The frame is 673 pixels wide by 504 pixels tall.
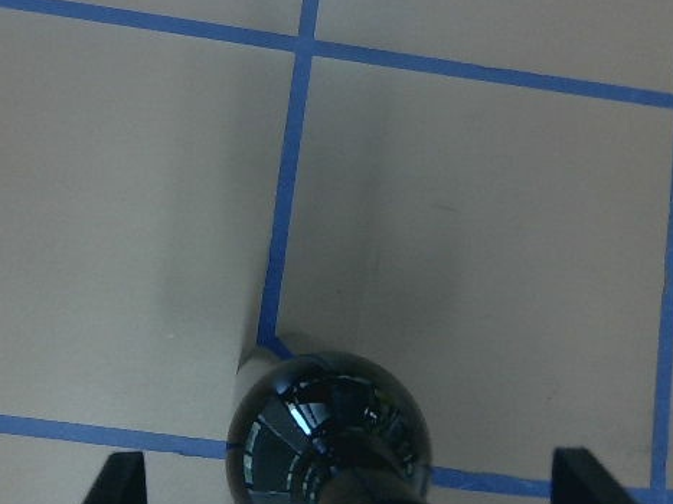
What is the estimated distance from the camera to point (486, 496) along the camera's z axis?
1.305ft

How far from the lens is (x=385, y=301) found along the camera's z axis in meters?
0.395

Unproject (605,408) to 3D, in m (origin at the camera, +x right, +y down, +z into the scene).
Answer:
(0.160, 0.093, 0.411)

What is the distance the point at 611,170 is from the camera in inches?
16.49

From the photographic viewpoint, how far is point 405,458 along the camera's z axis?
0.229 meters

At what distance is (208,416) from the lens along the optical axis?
0.377 m

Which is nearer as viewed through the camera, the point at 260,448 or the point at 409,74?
the point at 260,448

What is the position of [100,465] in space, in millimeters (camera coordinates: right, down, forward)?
(-131, 119, 367)

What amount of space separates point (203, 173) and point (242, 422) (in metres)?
0.191

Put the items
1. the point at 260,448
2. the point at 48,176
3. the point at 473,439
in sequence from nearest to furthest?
the point at 260,448, the point at 48,176, the point at 473,439

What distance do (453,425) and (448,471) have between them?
26 mm

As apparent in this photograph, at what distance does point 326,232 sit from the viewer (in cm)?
39.2

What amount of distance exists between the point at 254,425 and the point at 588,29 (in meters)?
0.334

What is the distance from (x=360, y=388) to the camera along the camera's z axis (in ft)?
0.751

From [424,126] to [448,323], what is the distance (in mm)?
119

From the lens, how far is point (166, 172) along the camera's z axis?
37.9cm

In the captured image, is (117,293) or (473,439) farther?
(473,439)

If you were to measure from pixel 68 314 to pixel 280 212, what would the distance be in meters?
0.133

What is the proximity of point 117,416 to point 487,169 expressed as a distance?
0.259 m

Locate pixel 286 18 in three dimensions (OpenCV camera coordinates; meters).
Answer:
(-0.030, -0.141, 0.393)

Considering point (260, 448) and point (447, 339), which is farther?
point (447, 339)

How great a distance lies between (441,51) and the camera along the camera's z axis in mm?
407

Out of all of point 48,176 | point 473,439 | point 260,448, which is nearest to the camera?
point 260,448
